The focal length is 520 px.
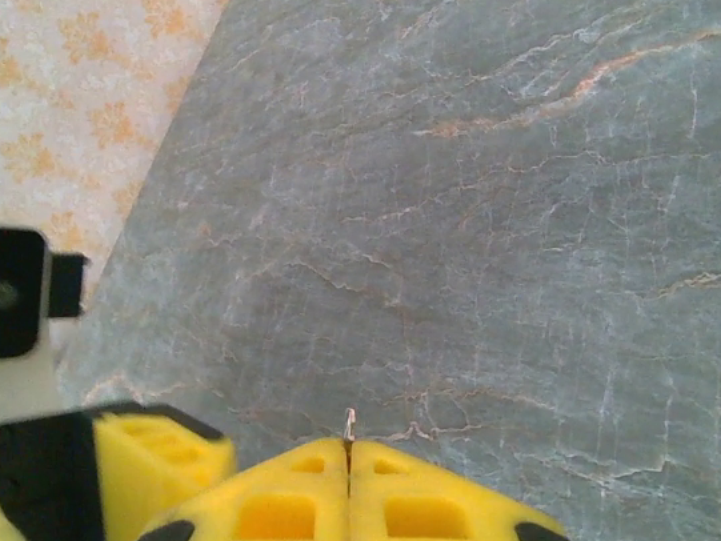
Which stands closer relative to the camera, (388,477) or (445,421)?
(388,477)

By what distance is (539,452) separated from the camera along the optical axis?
0.208 meters

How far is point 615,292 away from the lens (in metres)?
0.208

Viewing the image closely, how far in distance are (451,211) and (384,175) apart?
59mm

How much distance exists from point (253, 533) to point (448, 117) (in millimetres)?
263

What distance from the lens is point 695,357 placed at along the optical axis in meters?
0.184

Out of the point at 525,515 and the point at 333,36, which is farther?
the point at 333,36

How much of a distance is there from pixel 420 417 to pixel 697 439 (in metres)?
0.113

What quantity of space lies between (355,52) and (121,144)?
0.365 meters

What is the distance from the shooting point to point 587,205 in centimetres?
22.6

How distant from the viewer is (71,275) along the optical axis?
0.173 m

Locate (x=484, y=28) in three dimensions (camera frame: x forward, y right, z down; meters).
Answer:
(0.298, 0.071, -0.139)

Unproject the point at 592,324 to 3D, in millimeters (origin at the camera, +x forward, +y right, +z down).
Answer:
(210, 93, 22)

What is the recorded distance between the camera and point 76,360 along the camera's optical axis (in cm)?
54.2

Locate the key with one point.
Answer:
(349, 424)

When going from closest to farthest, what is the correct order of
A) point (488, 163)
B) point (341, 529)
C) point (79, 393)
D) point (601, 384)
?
point (341, 529) → point (601, 384) → point (488, 163) → point (79, 393)

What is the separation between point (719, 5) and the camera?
21.4 cm

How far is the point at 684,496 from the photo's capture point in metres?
0.174
